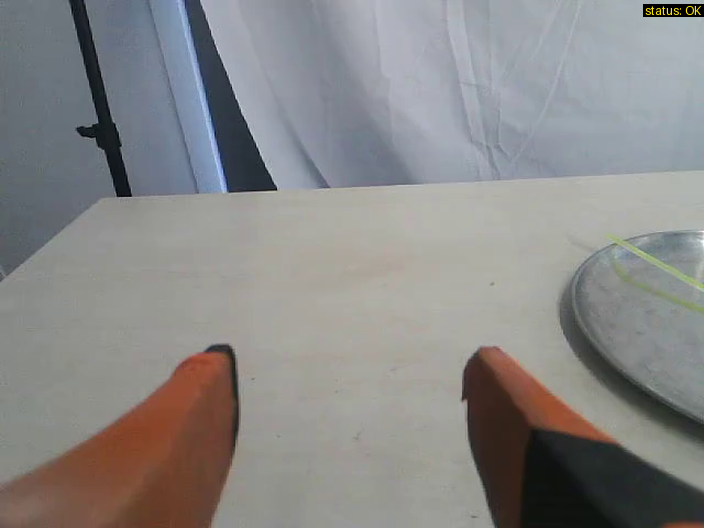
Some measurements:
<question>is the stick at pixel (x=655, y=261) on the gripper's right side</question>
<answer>Yes</answer>
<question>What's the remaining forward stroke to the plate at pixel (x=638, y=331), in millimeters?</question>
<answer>246 mm</answer>
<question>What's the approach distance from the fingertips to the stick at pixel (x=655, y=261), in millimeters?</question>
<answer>325 mm</answer>
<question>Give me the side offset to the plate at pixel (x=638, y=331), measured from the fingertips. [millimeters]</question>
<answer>Right by 206 mm</answer>
